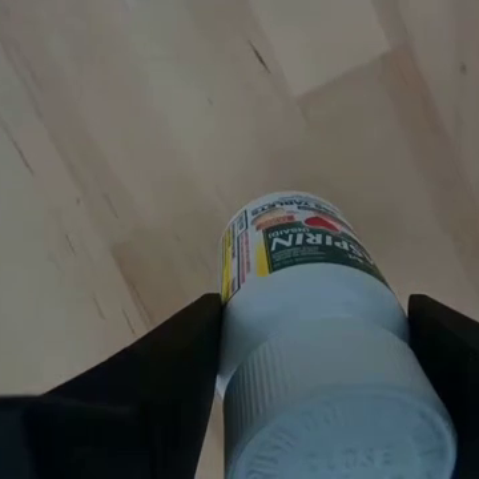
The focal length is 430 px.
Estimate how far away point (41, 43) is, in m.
0.161
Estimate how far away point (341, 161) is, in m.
0.165
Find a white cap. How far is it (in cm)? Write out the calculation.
Location: (335, 413)
Endpoints: (225, 398), (438, 398)
Span in pixels = 438 - 225 = 213 px
Real span ~ 3.8 cm
Depth = focal length * real span / span in pixels = 430 * 3.8 / 213 = 7.7 cm
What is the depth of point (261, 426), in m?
0.070
